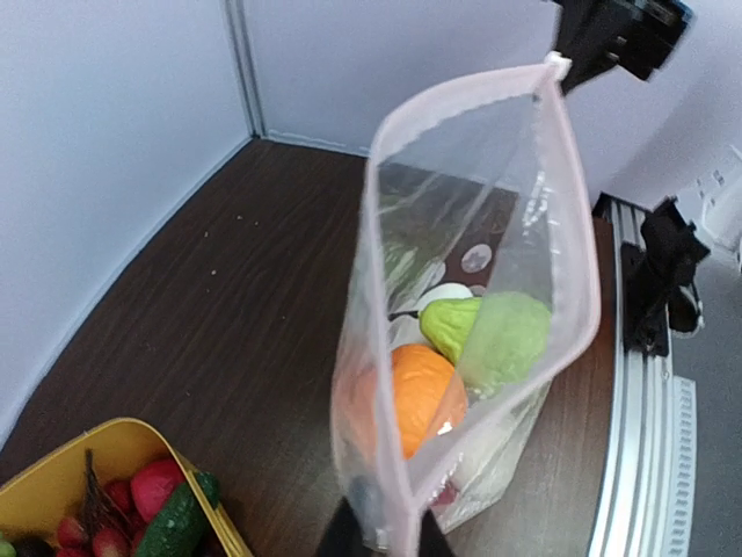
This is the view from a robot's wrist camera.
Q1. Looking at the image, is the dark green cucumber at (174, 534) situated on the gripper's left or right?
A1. Left.

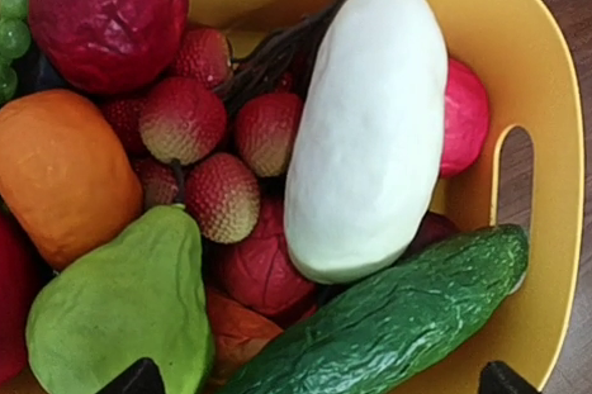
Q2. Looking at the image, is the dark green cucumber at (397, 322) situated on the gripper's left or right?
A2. Right.

